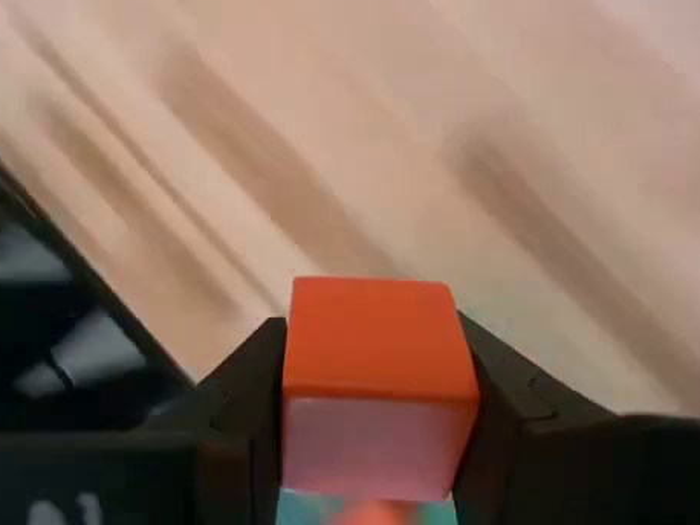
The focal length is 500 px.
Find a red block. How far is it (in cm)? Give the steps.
Position in the image: (379, 357)
Opposite edges: (282, 386), (479, 393)
Apparent span = √((479 − 282)² + (393 − 386)²) = 197 px
Actual span ≈ 3.0 cm
Depth = focal length × actual span ÷ apparent span = 500 × 3.0 ÷ 197 = 7.6 cm
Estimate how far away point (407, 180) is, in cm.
24.6
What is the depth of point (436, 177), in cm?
23.9
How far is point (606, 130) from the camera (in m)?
0.203
